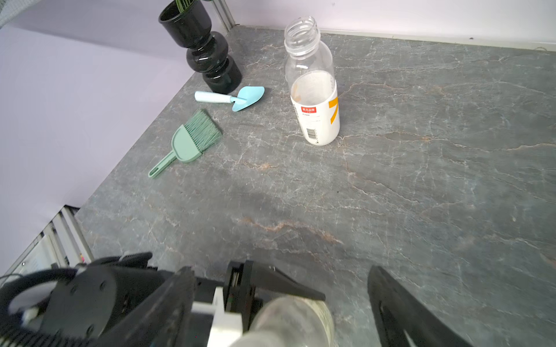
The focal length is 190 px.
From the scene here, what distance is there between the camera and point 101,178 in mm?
536

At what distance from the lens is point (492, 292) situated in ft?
0.697

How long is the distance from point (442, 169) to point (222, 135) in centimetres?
41.0

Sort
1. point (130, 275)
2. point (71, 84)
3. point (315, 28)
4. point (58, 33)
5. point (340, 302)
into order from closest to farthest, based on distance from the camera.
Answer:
point (130, 275)
point (315, 28)
point (340, 302)
point (58, 33)
point (71, 84)

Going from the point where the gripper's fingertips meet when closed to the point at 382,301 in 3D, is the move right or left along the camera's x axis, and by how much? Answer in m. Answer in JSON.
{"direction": "right", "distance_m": 0.044}

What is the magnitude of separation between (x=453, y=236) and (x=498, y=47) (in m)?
0.326

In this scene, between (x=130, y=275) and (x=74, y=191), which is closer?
(x=130, y=275)

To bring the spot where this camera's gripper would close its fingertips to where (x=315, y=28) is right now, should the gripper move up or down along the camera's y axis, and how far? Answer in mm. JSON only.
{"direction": "up", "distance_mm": 196}

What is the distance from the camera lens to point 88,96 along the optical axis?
47.0 cm

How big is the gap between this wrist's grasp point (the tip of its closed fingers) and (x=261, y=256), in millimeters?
227

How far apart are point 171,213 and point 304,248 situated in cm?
28.3

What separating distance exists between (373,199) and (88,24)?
679 mm

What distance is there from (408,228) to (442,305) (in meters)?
0.082

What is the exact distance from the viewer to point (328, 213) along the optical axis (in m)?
0.302

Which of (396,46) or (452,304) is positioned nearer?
(452,304)

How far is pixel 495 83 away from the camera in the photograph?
0.307 metres

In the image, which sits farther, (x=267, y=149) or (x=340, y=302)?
(x=267, y=149)

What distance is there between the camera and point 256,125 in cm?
43.1

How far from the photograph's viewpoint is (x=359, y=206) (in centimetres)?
29.3

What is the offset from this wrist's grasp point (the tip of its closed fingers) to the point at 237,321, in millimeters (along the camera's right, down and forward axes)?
(-31, 53, 47)

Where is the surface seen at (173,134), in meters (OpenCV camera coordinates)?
(-0.281, -0.086, 0.514)

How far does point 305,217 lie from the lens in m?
0.311

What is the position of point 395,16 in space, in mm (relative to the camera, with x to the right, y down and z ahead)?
(237, -290, 398)

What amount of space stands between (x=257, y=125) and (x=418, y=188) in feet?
1.020

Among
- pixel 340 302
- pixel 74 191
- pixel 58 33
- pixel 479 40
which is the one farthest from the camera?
pixel 74 191

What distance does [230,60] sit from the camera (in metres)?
0.482

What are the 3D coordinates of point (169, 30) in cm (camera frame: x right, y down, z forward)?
(-21.9, -25.6, 38.6)
